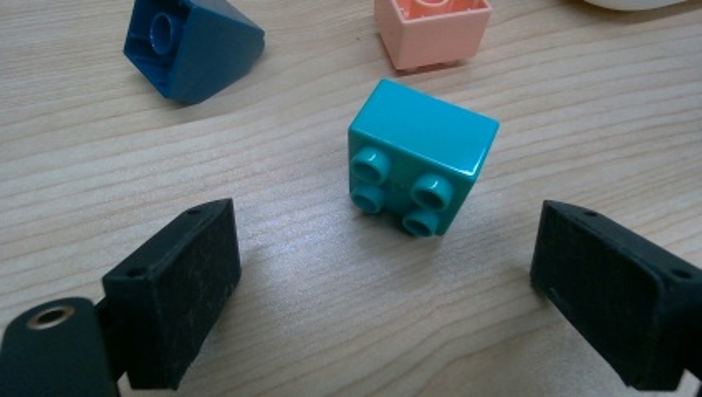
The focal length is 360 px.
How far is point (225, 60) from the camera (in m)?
0.127
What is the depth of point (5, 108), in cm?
13.0
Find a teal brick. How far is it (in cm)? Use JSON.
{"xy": [421, 166], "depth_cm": 8.3}
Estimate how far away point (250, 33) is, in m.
0.127
